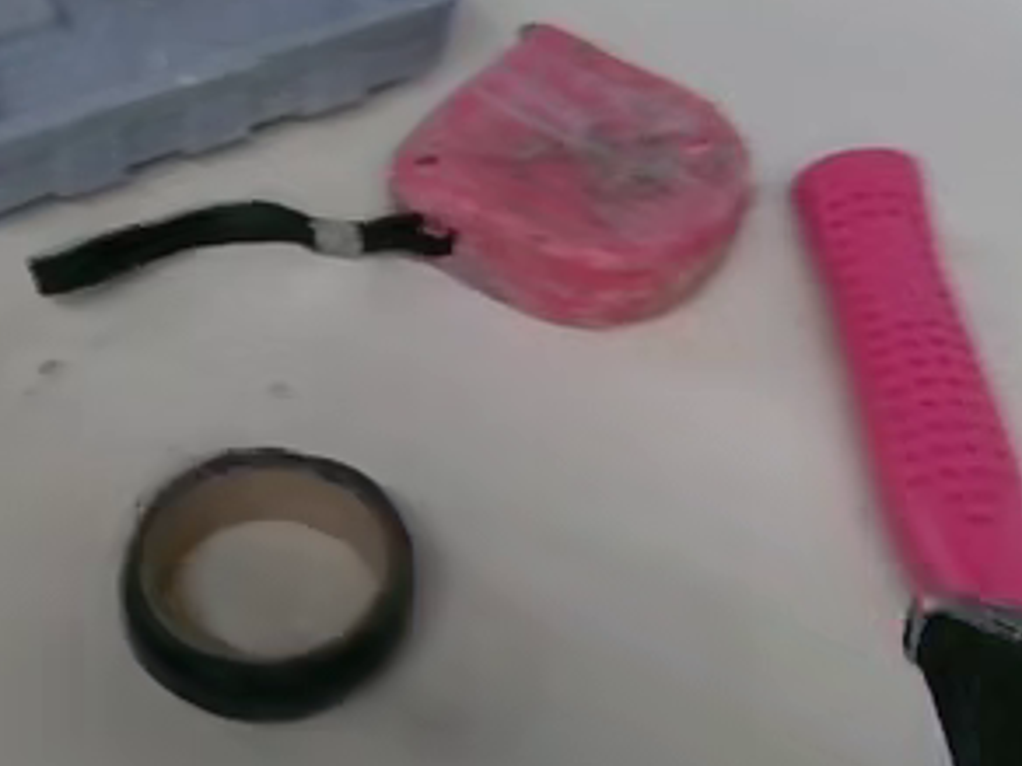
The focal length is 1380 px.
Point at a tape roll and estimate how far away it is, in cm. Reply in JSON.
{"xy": [264, 484], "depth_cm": 22.4}
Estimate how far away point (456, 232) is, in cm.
25.8
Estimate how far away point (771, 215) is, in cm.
28.2
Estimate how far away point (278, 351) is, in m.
0.254
